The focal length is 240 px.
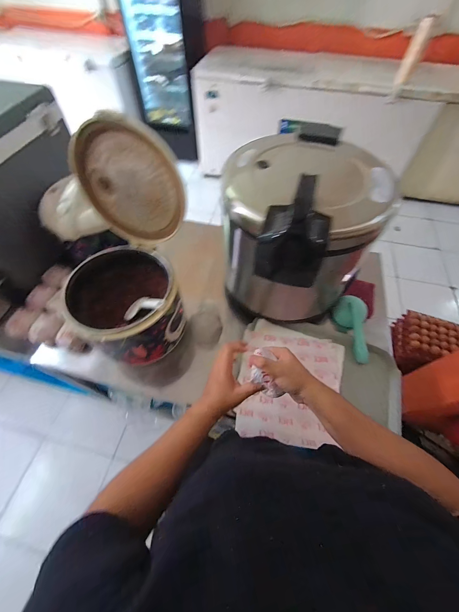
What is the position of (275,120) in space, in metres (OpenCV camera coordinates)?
(0.399, -1.594, 2.071)

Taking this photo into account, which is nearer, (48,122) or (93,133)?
(93,133)

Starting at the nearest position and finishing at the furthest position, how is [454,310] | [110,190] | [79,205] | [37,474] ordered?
[110,190], [79,205], [37,474], [454,310]

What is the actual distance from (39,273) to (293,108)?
2.26m

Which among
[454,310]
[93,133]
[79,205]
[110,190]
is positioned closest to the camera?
[93,133]

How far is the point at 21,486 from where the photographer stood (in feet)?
4.10

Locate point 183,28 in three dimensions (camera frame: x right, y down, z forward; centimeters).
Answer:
(-36.0, -215.3, 186.9)

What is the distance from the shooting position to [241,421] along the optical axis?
54.5 cm

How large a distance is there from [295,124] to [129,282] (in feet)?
6.80

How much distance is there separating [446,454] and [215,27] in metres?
3.19

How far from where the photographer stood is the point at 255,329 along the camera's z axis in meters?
0.69

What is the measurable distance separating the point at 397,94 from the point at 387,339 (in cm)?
207.2

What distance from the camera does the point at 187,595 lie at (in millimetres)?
288

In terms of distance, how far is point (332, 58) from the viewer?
1683 millimetres

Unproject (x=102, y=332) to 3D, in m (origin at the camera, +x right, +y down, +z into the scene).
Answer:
(-0.258, 0.053, 0.488)

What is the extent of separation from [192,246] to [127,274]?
396mm

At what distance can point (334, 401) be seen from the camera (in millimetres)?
380

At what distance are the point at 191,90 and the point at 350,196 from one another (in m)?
2.34

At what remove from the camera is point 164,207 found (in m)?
0.54

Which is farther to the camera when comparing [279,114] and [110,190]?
[279,114]

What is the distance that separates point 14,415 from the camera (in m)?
1.39

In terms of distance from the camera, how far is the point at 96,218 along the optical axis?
64.7cm
